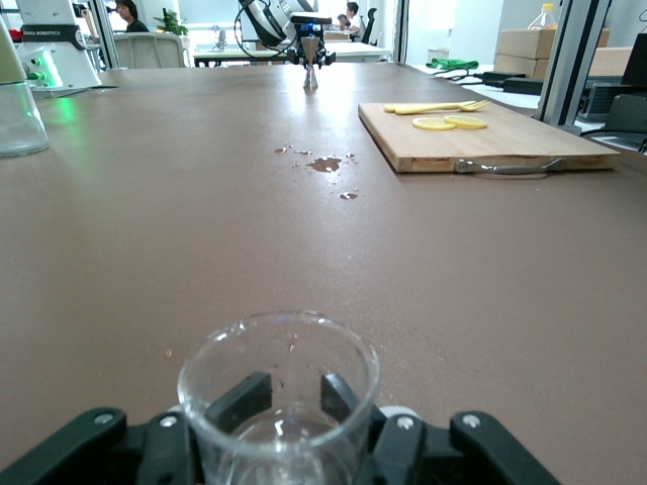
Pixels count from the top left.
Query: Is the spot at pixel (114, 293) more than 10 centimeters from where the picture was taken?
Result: Yes.
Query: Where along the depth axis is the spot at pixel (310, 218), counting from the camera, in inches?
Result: It's roughly 12.3 inches from the lens.
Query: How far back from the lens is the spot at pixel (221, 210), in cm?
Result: Estimated at 32.9 centimeters.
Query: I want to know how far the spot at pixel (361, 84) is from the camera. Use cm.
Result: Approximately 103.7 centimeters.
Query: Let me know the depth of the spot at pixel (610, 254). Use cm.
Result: 26.0 centimeters from the camera.
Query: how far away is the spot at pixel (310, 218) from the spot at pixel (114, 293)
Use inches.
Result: Roughly 5.9 inches.
